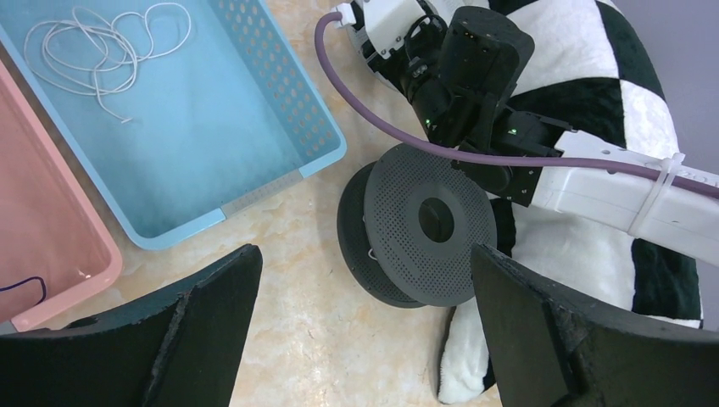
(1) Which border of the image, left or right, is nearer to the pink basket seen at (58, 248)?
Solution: left
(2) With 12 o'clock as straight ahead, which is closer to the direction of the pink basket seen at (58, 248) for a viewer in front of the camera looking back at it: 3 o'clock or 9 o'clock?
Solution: 3 o'clock
